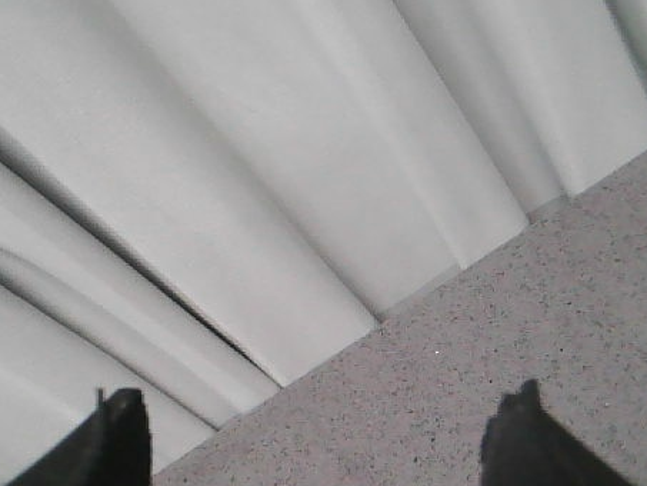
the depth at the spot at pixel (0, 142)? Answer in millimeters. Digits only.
440
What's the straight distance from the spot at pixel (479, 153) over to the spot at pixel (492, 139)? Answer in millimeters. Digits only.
29
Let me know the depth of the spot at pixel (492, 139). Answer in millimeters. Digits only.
566
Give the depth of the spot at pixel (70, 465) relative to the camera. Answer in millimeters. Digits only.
86
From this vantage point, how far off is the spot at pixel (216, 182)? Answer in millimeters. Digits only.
495
